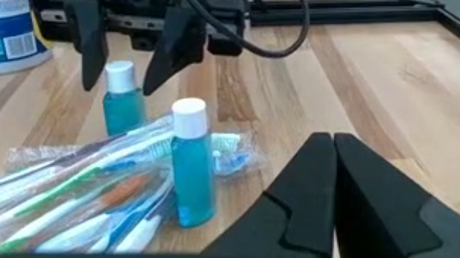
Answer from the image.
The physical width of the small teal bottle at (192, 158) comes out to 2.7 centimetres.
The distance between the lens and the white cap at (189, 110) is 32.6 centimetres.
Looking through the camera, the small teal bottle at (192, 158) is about 33.5 centimetres away.
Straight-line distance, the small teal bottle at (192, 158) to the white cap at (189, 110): 3.5 centimetres.
